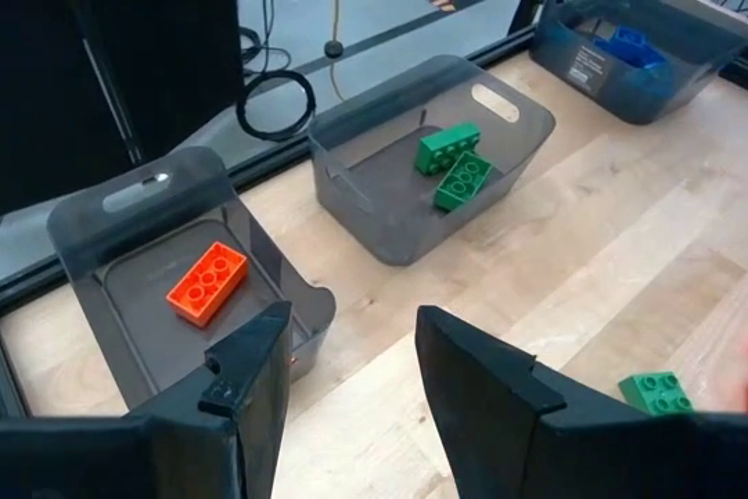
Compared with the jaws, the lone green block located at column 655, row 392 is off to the right.
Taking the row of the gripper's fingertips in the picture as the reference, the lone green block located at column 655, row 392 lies below it.
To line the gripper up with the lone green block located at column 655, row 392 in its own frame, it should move 0.239 m to the right and 0.150 m down.
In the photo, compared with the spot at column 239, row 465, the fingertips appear higher.
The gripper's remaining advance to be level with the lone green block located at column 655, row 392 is 0.175 m.
